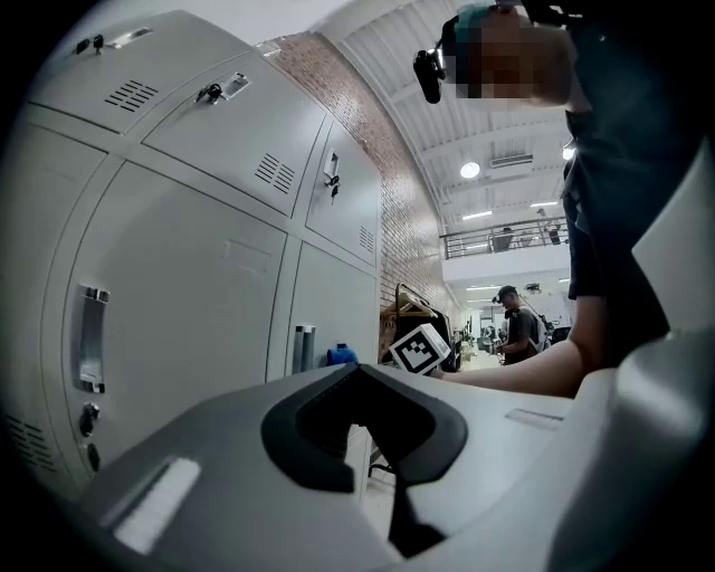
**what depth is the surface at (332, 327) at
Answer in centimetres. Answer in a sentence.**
The surface at (332, 327) appears at a camera distance of 33.1 centimetres.

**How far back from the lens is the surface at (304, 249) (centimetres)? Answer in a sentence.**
The surface at (304, 249) lies at roughly 29.4 centimetres from the camera.

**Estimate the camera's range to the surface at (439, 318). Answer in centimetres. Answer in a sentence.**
The distance from the camera to the surface at (439, 318) is 134.3 centimetres.

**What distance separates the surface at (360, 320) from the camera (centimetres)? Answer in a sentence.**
In camera coordinates, the surface at (360, 320) has a depth of 41.0 centimetres.

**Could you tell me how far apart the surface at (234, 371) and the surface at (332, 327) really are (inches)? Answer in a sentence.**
A string stretched from the surface at (234, 371) to the surface at (332, 327) would measure 7.6 inches.

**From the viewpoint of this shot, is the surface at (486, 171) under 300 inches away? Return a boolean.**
true

